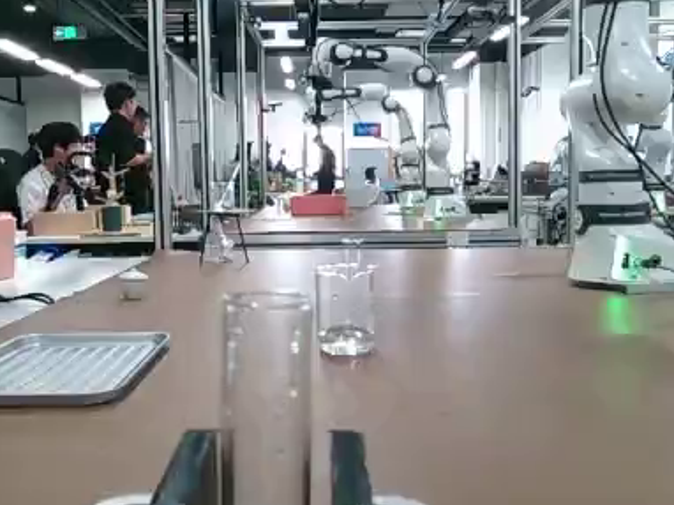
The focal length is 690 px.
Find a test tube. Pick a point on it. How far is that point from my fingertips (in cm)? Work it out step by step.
Where the fingertips would meet: pixel (277, 466), depth: about 15.6 cm
Test tube: pixel (267, 467), depth: about 13.3 cm
Ahead = object depth - fingertip depth = 13.3 - 15.6 = -2.3 cm
Right of the fingertips: about -0.1 cm
Down from the fingertips: about -0.7 cm
Straight-line distance = sqrt(ahead^2 + right^2 + down^2) = sqrt((-2.3)^2 + (-0.1)^2 + (-0.7)^2) = 2.4 cm
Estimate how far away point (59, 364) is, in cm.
75.5
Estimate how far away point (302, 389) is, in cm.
13.5
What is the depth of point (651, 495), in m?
0.43
